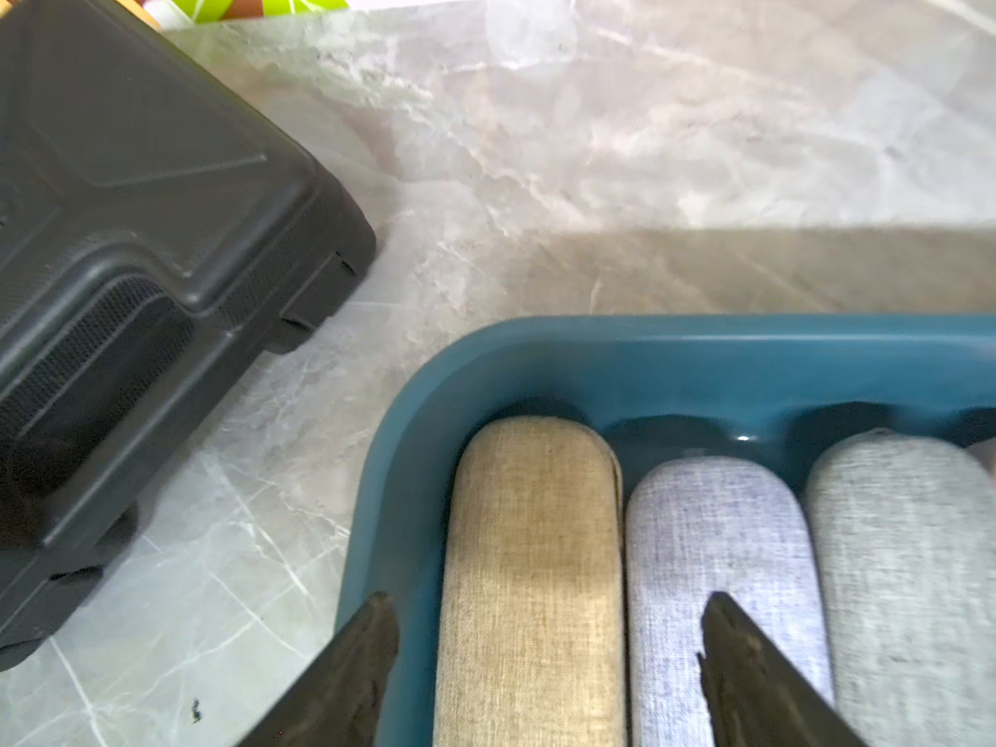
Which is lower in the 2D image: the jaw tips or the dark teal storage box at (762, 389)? the jaw tips
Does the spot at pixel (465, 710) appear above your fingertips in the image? no
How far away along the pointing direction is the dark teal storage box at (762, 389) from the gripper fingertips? about 75 mm
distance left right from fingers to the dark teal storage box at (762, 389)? right by 75 mm
